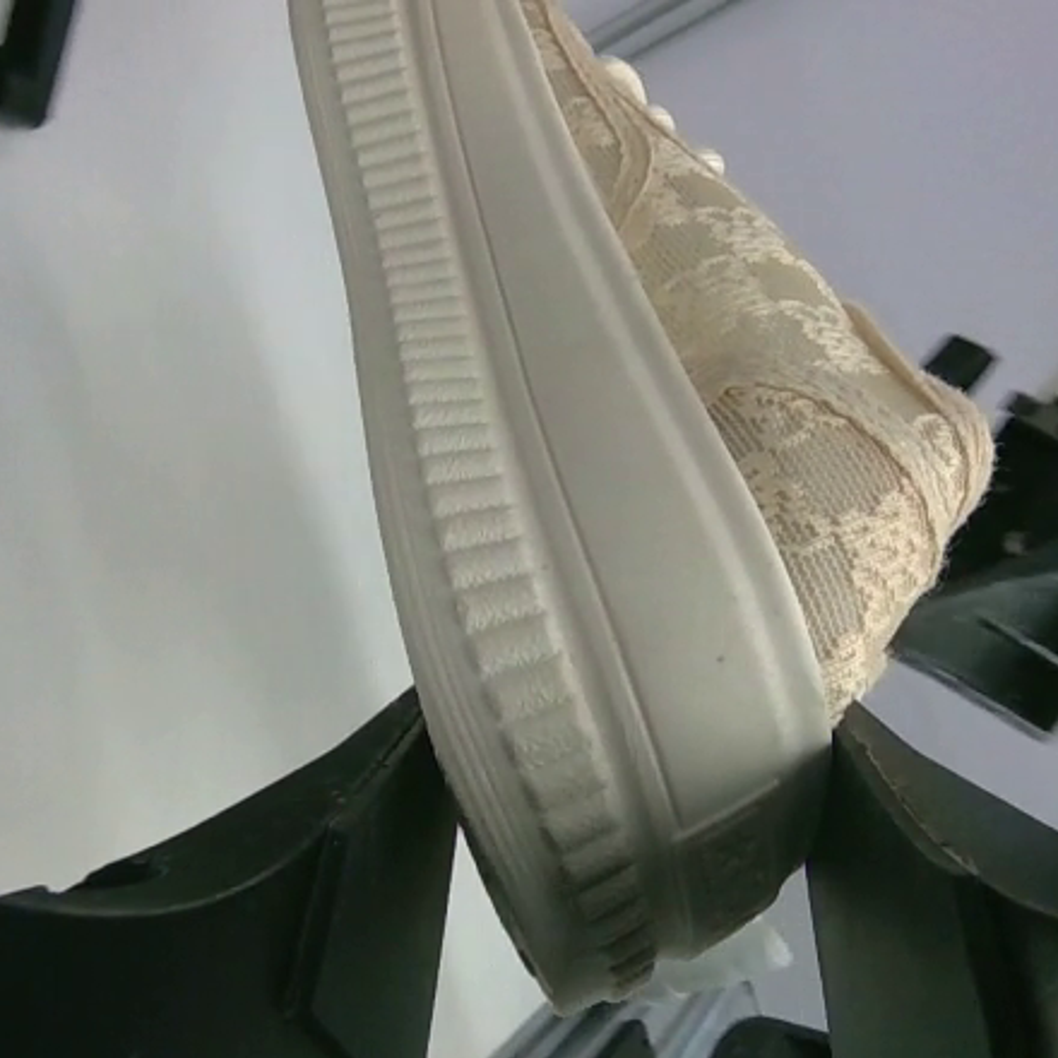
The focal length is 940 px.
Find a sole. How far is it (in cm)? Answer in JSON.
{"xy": [602, 619], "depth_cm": 10.0}
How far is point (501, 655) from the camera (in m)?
0.096
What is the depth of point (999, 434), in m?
0.357
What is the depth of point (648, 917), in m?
0.107
